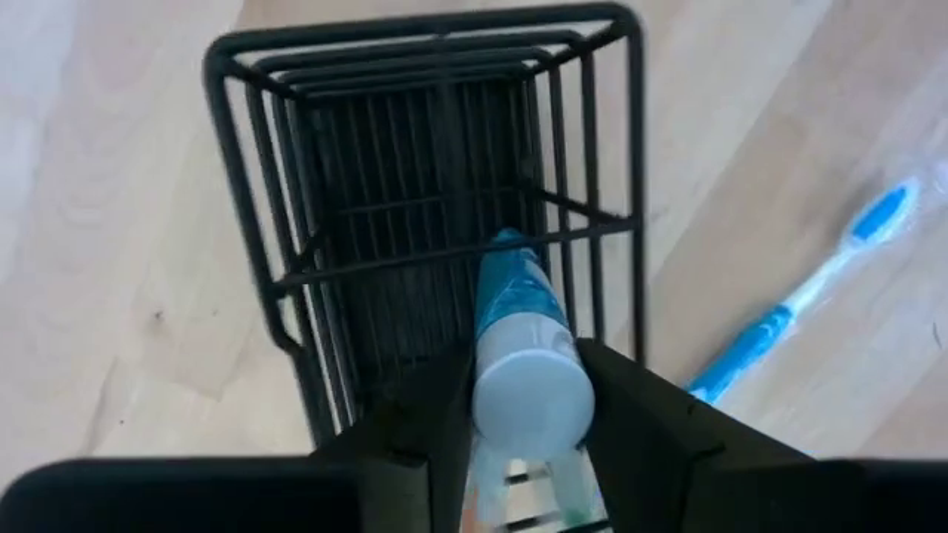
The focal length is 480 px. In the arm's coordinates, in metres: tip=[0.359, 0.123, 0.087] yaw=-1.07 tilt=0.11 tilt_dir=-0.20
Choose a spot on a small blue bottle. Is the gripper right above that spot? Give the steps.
Small blue bottle: at (522, 348)
Where the gripper would land: (522, 354)
Error right in the image ≈ -0.004 m
Error up in the image ≈ 0.012 m
Image right, in the arm's axes = (cos(yaw), sin(yaw)) = (cos(-1.07), sin(-1.07)) = (0.480, -0.877)
Image up, in the arm's axes = (-sin(yaw), cos(yaw)) = (0.877, 0.480)
Move = error right × image right + error up × image up = -0.004 × (0.480, -0.877) + 0.012 × (0.877, 0.480) = (0.009, 0.009) m
Target = tip + move = (0.359, 0.123) + (0.009, 0.009) = (0.368, 0.132) m
Length of the move = √(0.009² + 0.009²) = 0.013 m
Lined up (within 0.02 m)? 0.013 < 0.02, so yes
